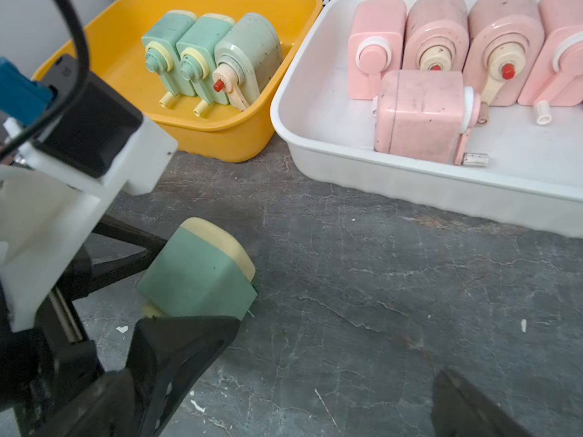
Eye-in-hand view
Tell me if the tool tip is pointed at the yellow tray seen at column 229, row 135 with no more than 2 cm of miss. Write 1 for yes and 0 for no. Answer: 0
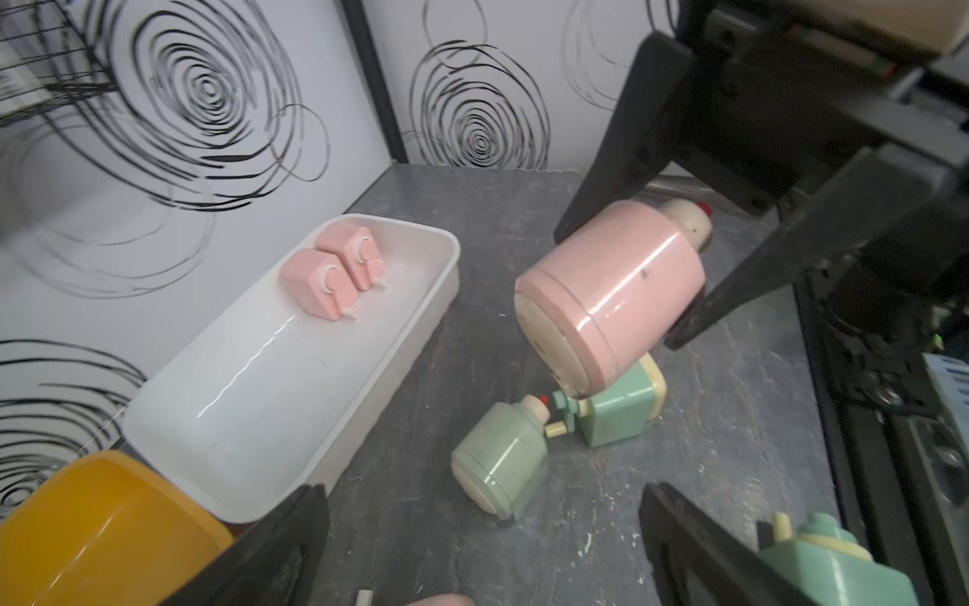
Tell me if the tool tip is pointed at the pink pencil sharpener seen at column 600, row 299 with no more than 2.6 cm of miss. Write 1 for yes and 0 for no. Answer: 0
